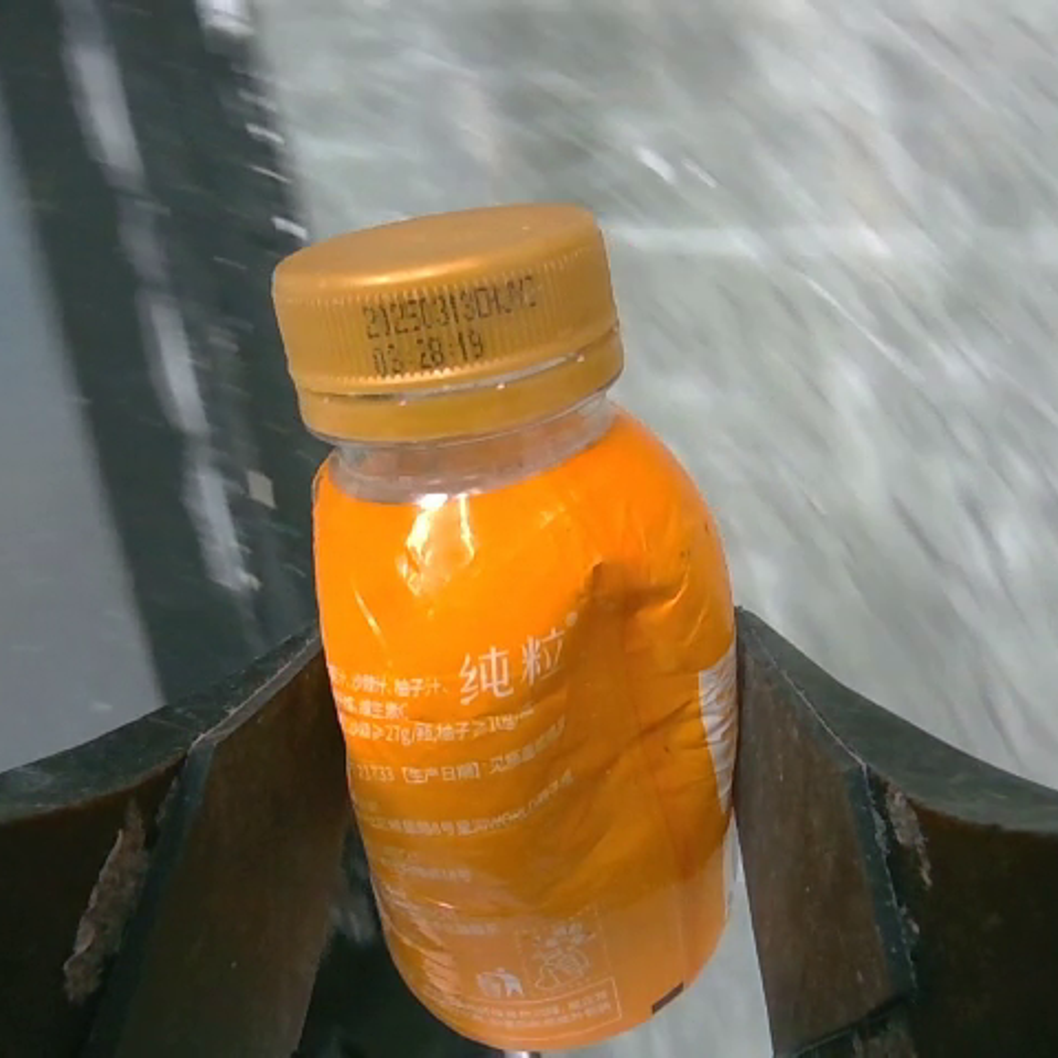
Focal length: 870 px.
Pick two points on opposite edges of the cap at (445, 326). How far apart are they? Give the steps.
Real size: about 3.7 cm
Edges: (286, 351), (613, 300)
Size in the image = sqrt((613 - 286)^2 + (351 - 300)^2) = 331 px
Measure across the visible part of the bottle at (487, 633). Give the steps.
Real size: about 5.2 cm
Edges: (328, 663), (727, 590)
Size in the image = sqrt((727 - 328)^2 + (663 - 590)^2) = 406 px
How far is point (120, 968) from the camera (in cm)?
7.1
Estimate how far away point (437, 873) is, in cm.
10.9
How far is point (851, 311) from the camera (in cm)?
28.3
